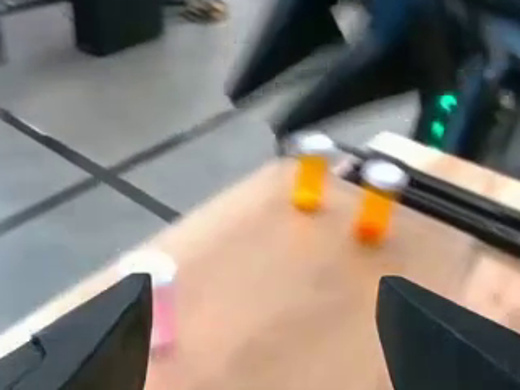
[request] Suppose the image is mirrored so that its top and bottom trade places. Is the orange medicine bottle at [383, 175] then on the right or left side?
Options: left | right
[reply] right
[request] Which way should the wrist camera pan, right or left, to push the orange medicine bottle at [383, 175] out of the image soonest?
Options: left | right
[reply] left
